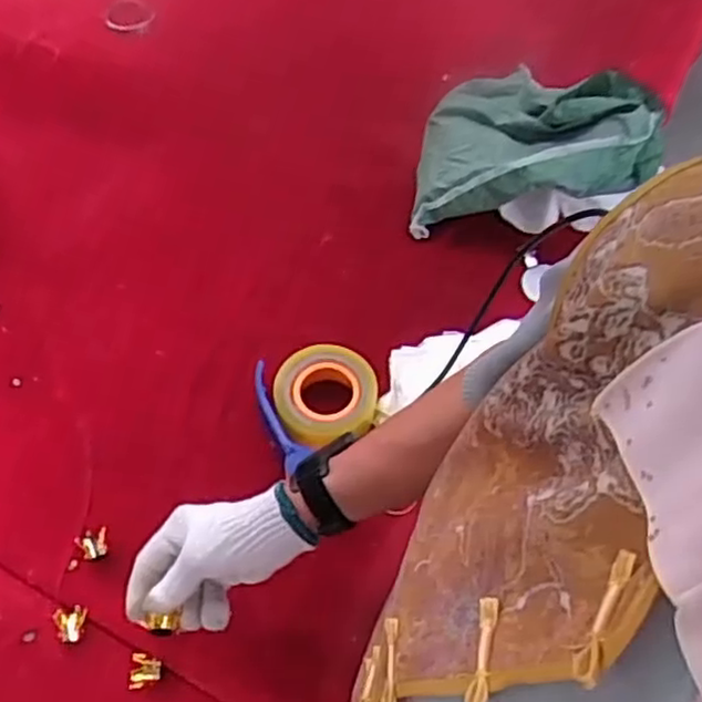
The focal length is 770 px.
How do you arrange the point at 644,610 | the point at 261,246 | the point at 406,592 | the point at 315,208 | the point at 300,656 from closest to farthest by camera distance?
the point at 644,610 → the point at 406,592 → the point at 300,656 → the point at 261,246 → the point at 315,208

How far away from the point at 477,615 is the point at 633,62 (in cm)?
110.0

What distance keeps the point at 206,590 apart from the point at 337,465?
17.1 cm

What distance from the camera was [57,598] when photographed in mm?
749

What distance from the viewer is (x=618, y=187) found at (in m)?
0.91

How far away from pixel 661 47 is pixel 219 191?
0.75m

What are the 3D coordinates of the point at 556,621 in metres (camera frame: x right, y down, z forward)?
(0.079, 0.104, 0.294)

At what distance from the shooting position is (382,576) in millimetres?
751

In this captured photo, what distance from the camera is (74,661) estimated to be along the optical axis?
0.72 meters

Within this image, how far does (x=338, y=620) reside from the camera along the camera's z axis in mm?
736

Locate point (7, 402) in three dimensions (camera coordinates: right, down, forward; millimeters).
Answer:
(-389, 58, 866)

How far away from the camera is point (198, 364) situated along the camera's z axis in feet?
2.92

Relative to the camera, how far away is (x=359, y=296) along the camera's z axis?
0.93 metres

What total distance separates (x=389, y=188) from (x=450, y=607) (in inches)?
30.89

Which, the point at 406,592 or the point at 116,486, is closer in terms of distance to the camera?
the point at 406,592

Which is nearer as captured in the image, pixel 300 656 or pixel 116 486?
pixel 300 656

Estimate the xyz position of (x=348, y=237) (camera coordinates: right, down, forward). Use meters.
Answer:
(-0.004, -0.148, 0.999)

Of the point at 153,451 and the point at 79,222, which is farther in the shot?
the point at 79,222

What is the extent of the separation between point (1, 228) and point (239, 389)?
1.365 feet

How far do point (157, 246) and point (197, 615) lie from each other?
477 mm

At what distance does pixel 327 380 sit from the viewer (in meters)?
0.86

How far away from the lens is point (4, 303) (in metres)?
0.91

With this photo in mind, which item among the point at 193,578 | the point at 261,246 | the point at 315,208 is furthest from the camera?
the point at 315,208
